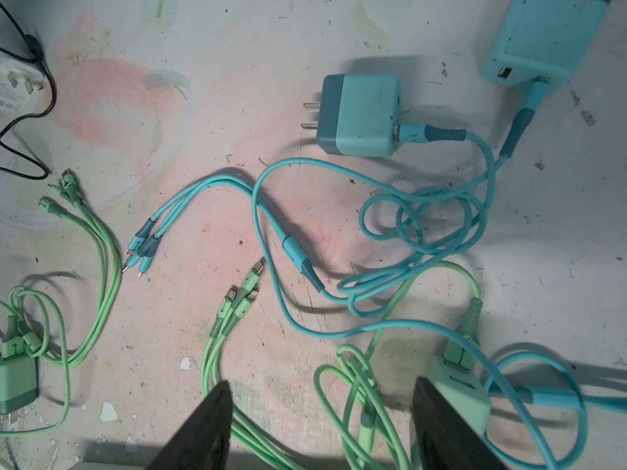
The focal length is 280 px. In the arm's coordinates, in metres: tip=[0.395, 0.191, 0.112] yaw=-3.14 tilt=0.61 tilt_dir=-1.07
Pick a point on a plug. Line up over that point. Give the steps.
Plug: pixel (359, 103)
Where the gripper would land: (355, 333)
Offset right in the picture ≈ 0.006 m
Offset up in the picture ≈ 0.126 m
Picture right, in the arm's axes = (cos(yaw), sin(yaw)) = (cos(-3.14), sin(-3.14)) = (-1.000, -0.002)
Picture up, in the arm's axes = (-sin(yaw), cos(yaw)) = (0.002, -1.000)
Move = offset right · picture right + offset up · picture up = 0.006 · (-1.000, -0.002) + 0.126 · (0.002, -1.000) = (-0.006, -0.126) m
Goal = tip + move = (0.395, 0.191) + (-0.006, -0.126) = (0.389, 0.065) m
Distance to move = √((-0.006)² + (-0.126)²) = 0.126 m
Lined up already (within 0.02 m)? 0.126 ≥ 0.02, so no
